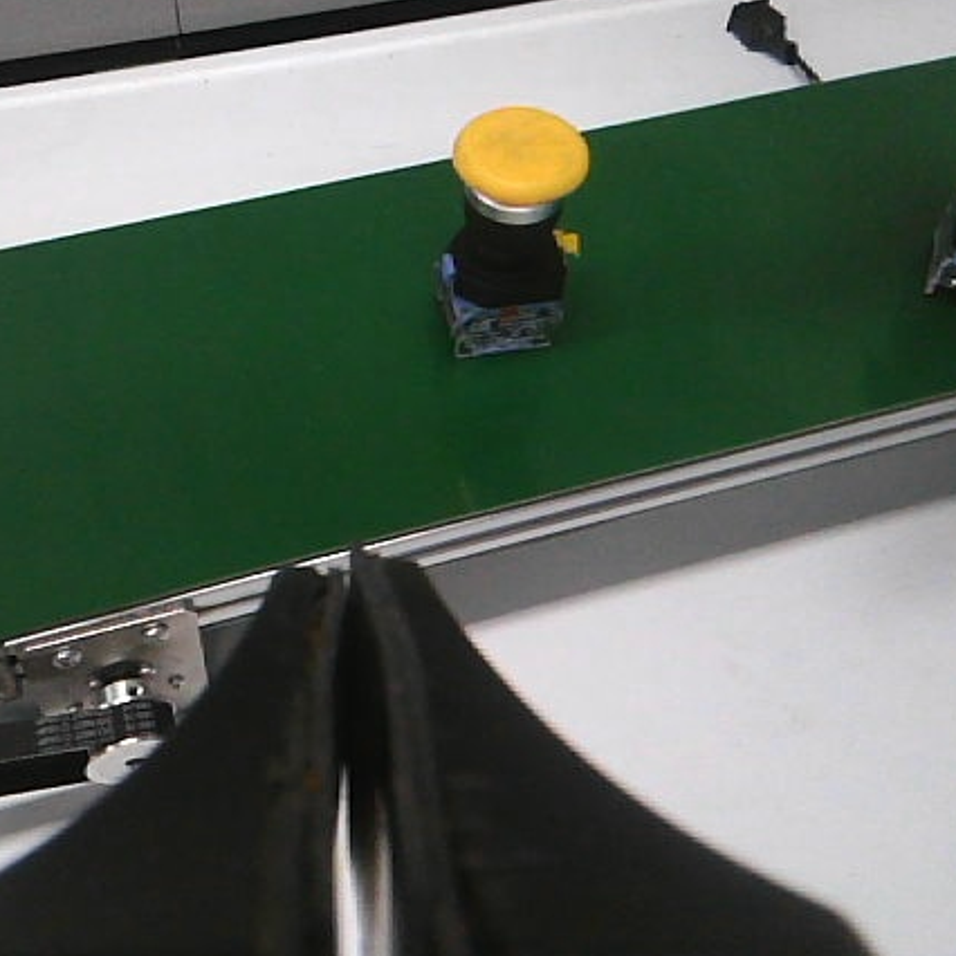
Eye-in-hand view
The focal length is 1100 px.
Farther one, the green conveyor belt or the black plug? The black plug
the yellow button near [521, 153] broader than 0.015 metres Yes
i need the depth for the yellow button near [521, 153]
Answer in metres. Roughly 0.304 metres
